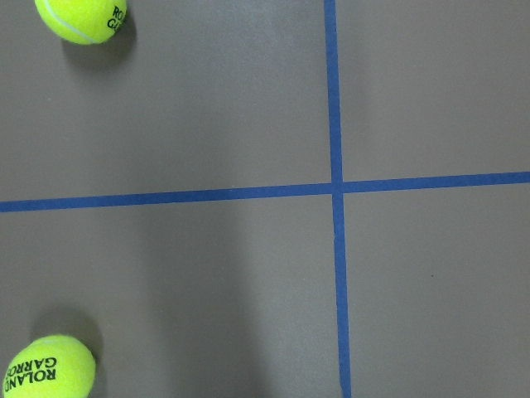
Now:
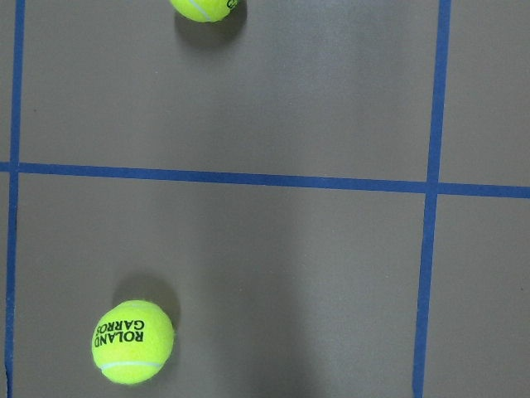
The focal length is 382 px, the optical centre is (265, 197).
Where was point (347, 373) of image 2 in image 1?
[277, 380]
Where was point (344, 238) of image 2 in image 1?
[258, 246]
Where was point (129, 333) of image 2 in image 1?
[40, 373]
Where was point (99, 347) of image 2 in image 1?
[9, 391]
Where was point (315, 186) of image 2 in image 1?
[224, 199]
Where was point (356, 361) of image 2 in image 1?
[284, 367]
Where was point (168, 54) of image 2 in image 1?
[60, 78]
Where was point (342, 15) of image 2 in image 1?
[232, 26]
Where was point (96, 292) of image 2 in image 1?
[12, 331]
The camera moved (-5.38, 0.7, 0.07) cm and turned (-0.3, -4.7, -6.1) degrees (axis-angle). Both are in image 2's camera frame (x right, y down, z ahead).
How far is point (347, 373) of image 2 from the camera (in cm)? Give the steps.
Match in image 1: (277, 380)
Lens distortion: small
Without the rotation = (277, 380) rotated by (0.3, 4.7, 6.1) degrees = (289, 380)
Shift in x = 289 - 347 = -58 px
Pixels from centre = 289 - 265 = 24 px
Depth = (focal length * move right - pixels from centre * move ahead) / shift = (382 * (-5.38) - 24 * 0.07) / (-58) = (-2055.16 - 1.68) / (-58) = -2056.84 / (-58) = 35.5 cm
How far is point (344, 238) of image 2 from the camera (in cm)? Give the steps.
Match in image 1: (258, 246)
Lens distortion: small
Without the rotation = (258, 246) rotated by (0.3, 4.7, 6.1) degrees = (284, 245)
Shift in x = 284 - 344 = -60 px
Pixels from centre = 284 - 265 = 19 px
Depth = (focal length * move right - pixels from centre * move ahead) / shift = (382 * (-5.38) - 19 * 0.07) / (-60) = (-2055.16 - 1.33) / (-60) = -2056.49 / (-60) = 34.3 cm
